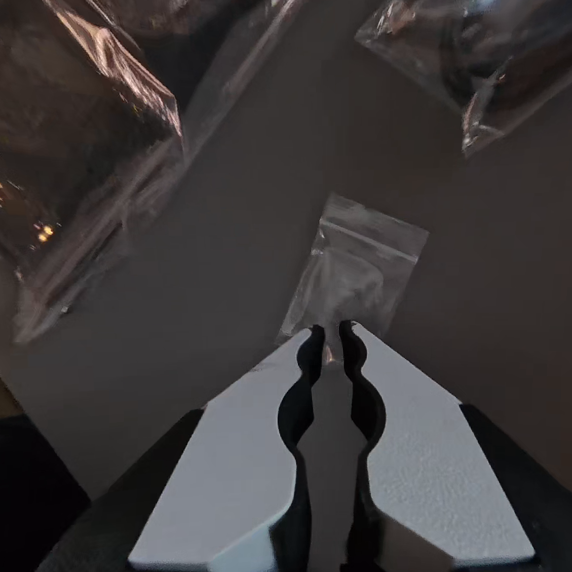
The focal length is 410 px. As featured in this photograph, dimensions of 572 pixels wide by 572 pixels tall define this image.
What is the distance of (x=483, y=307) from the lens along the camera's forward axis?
0.138 metres

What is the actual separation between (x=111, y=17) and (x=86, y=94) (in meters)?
0.032

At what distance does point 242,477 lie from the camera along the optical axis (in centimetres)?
7.4

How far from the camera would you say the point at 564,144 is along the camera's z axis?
0.131m

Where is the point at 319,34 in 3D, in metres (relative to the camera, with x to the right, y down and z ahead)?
(0.015, -0.086, 0.167)

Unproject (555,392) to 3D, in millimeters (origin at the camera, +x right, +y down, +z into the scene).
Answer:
(94, 37, 126)

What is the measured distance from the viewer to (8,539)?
0.686 feet

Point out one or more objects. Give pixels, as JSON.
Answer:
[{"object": "small clear packet", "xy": [351, 269]}]

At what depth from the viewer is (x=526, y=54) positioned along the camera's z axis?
12.7 centimetres

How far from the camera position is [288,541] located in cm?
6.5

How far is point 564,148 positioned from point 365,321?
0.282 feet

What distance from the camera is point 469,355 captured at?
13.9 centimetres

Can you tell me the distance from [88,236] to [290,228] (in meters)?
0.102

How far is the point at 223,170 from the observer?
0.184 m

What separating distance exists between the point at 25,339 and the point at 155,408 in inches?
3.43
